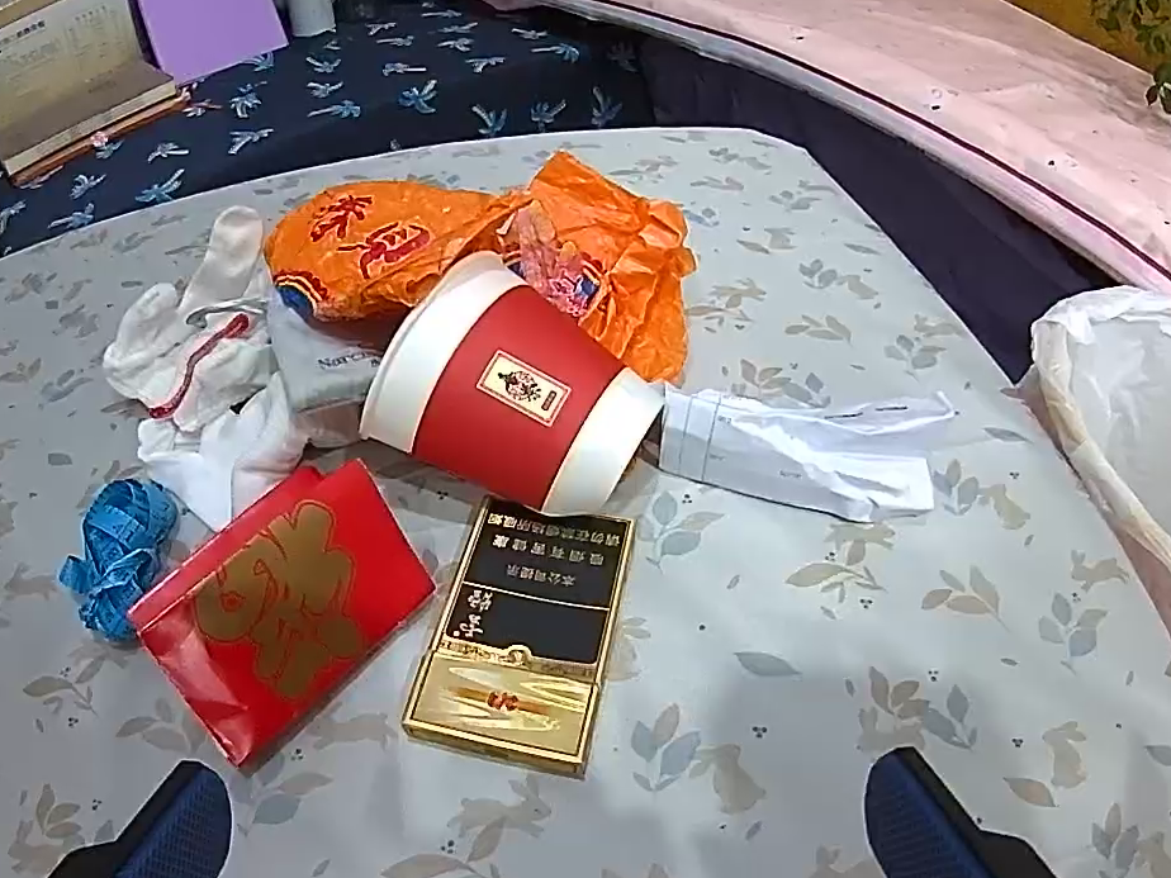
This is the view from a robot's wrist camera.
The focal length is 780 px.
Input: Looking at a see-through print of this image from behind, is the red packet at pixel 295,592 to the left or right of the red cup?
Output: right
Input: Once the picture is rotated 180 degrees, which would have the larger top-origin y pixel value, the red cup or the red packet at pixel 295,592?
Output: the red cup
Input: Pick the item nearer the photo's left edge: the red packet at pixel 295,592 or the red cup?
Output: the red packet
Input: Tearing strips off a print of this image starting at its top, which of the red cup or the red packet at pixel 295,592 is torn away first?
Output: the red cup
